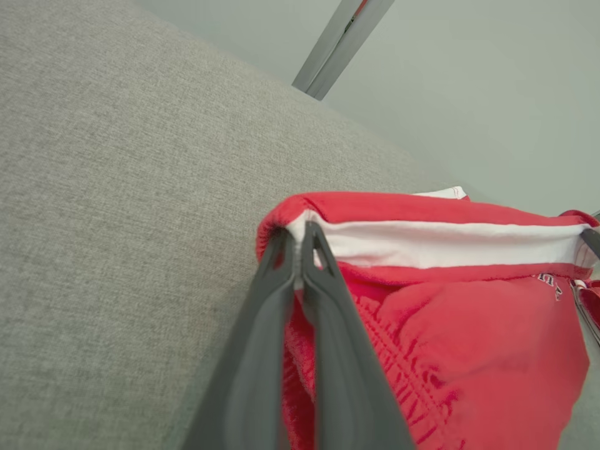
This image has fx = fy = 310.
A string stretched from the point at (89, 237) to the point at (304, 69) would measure 58 cm.
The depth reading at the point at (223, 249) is 15 cm.
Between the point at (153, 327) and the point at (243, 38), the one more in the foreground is the point at (153, 327).
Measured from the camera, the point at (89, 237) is 12 cm away.
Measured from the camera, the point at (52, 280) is 11 cm away.
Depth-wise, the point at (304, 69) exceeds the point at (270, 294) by 52 cm.
